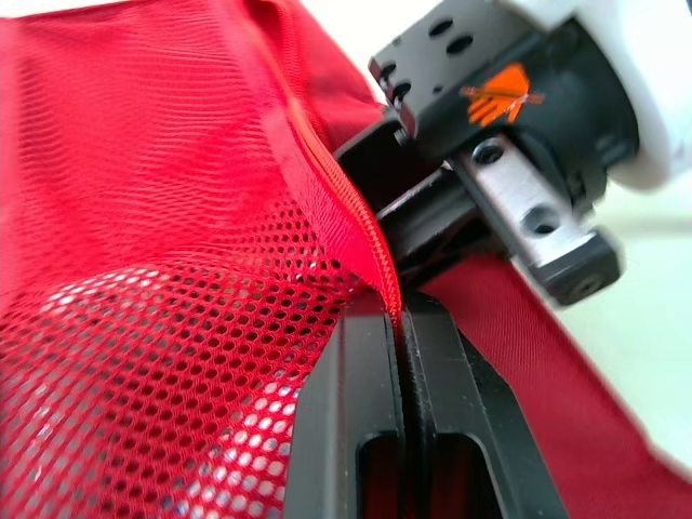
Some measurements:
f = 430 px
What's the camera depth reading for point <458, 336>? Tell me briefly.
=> Depth: 70mm.
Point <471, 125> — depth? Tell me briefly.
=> That's 90mm.
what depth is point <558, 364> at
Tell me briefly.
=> 123mm, roughly.
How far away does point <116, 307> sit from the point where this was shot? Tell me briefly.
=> 122mm.
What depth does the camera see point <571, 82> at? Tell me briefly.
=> I'd estimate 85mm.
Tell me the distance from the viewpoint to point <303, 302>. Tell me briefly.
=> Roughly 110mm from the viewpoint.
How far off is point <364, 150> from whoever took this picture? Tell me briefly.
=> I'd say 106mm.
